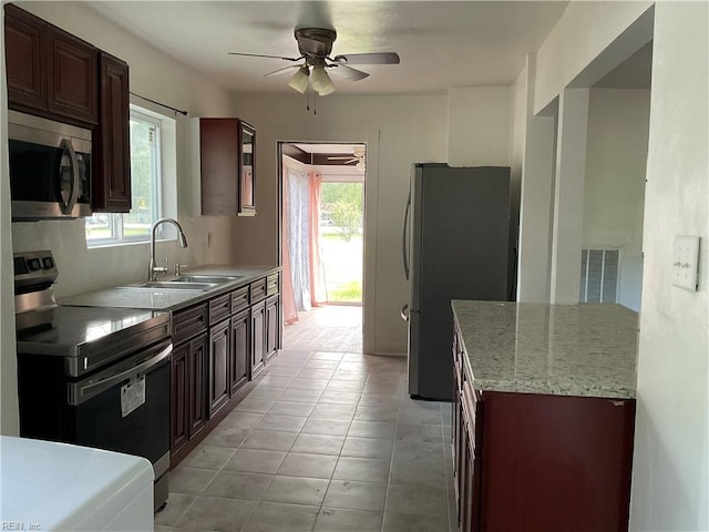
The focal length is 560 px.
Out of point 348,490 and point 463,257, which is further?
point 463,257

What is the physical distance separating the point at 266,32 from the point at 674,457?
315 cm

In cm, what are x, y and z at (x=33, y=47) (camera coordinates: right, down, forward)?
(-126, -86, 218)

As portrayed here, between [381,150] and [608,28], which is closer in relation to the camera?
[608,28]

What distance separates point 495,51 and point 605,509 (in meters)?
3.10

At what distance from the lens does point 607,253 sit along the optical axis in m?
4.14

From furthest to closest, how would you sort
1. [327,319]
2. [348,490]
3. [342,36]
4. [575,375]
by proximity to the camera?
[327,319] > [342,36] > [348,490] > [575,375]

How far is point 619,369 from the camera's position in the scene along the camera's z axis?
1.71 metres

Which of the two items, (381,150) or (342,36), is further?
(381,150)

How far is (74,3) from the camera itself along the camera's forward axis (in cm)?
292

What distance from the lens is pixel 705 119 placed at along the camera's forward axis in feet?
3.74

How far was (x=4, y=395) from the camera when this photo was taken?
1741mm

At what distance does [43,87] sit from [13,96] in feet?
0.61

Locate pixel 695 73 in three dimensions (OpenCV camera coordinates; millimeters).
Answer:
(723, -408, 1182)

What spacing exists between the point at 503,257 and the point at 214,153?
7.69ft

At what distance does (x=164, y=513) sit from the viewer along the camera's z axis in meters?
2.48

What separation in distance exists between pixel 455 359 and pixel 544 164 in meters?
1.81

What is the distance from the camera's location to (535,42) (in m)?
3.58

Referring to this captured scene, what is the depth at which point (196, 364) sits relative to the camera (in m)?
3.03

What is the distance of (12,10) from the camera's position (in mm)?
2053

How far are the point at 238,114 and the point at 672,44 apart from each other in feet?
15.2

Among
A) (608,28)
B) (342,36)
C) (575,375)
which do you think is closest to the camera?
(575,375)

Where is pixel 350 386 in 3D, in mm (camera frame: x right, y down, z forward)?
(-31, 947, 4387)
